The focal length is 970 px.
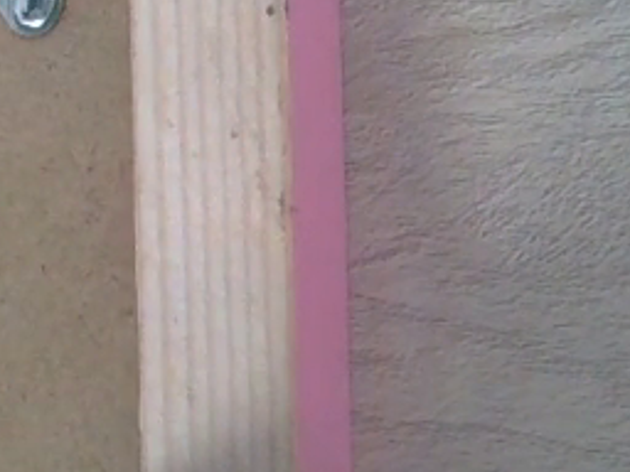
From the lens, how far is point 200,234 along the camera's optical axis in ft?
0.277

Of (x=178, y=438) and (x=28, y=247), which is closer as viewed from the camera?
(x=178, y=438)

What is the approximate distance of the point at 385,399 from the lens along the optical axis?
0.331 ft

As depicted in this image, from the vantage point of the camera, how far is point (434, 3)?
0.328 ft

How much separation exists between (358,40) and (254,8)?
0.021 metres

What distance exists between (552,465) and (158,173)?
0.048 meters

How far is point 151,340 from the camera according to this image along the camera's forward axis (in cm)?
8.5

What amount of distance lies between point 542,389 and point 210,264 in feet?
0.118

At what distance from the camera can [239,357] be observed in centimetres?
8.3

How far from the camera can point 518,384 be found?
3.83 inches

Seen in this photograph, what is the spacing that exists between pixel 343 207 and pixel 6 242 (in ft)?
0.124

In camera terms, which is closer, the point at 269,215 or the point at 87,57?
the point at 269,215

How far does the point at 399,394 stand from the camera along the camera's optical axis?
10.0cm

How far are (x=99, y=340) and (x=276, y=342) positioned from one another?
1.13 inches

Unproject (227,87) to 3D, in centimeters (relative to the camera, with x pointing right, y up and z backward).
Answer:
(-0.8, 1.3, -8.4)

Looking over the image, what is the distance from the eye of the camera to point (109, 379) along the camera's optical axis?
0.103 metres

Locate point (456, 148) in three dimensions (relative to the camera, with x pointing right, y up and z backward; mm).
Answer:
(14, 9, -99)

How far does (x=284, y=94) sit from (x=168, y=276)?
0.062 ft

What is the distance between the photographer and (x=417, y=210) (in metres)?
0.100

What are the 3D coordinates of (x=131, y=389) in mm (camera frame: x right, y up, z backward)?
(-20, -17, -102)
